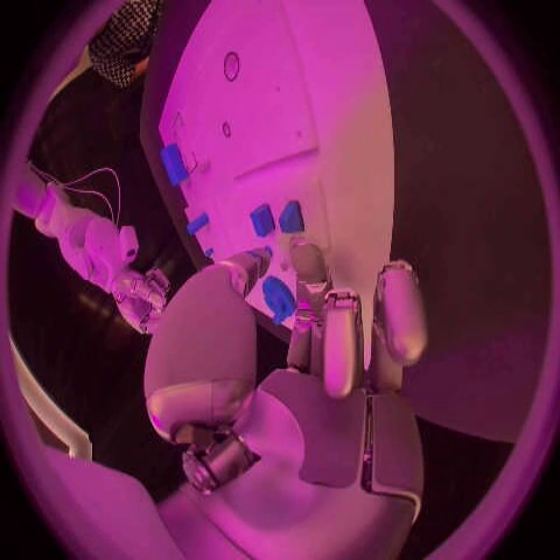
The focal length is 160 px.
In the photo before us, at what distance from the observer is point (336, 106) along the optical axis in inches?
2.88
